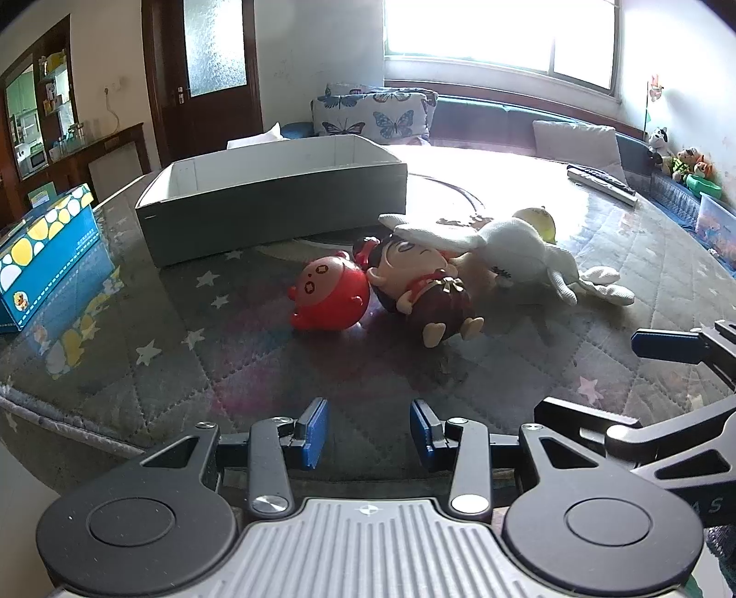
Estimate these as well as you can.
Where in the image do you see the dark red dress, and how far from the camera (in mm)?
(427, 294), 196 mm
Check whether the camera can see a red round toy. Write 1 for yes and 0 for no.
1
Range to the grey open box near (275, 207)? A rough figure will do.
Approximately 309 mm.
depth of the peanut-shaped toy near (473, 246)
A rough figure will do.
I'd need a view that shows the peanut-shaped toy, and this one doesn't.
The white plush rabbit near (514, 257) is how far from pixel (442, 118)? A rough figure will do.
Roughly 1887 mm in a straight line.
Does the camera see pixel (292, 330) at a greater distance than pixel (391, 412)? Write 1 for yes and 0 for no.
1
